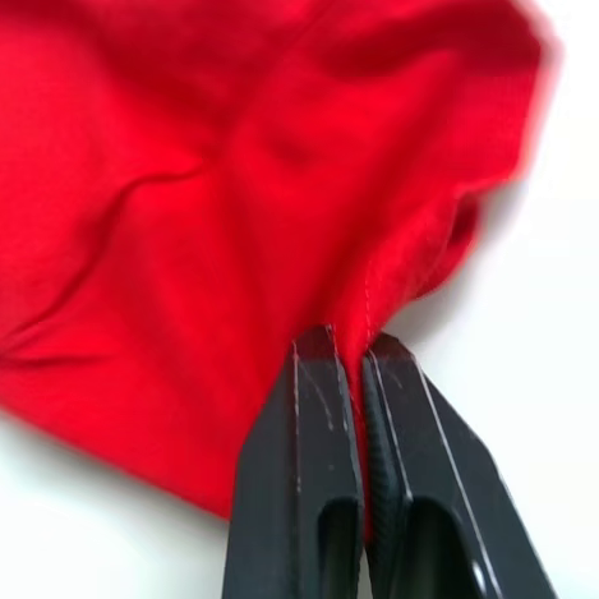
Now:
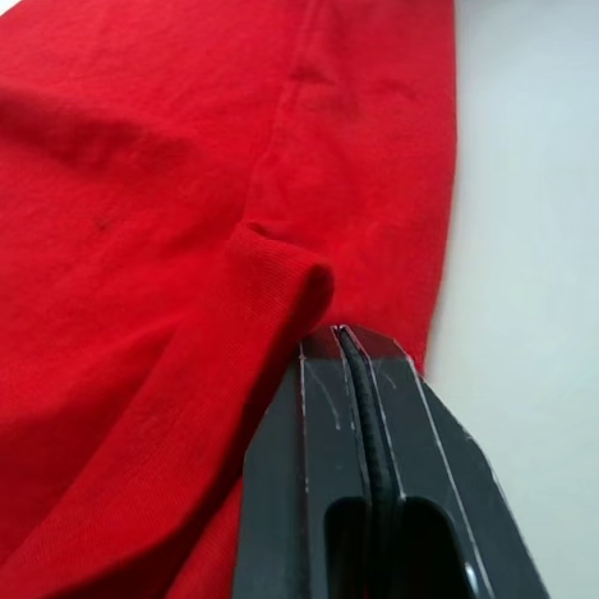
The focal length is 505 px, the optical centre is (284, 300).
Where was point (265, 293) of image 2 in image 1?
moved
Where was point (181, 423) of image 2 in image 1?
moved
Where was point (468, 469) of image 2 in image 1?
on the gripper
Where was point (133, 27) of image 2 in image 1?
out of view
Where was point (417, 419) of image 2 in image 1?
on the gripper
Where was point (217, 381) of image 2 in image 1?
moved
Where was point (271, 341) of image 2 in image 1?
moved
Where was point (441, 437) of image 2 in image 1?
on the gripper
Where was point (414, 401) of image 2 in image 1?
on the gripper
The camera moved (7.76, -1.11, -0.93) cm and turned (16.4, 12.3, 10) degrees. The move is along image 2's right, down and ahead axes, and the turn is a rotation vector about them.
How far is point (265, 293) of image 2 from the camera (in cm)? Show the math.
Match in image 1: it moved, so can't triangulate
Depth by eye ≈ 8.5 cm
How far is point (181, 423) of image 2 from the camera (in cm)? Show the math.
Match in image 1: it moved, so can't triangulate
Depth by eye ≈ 9.0 cm
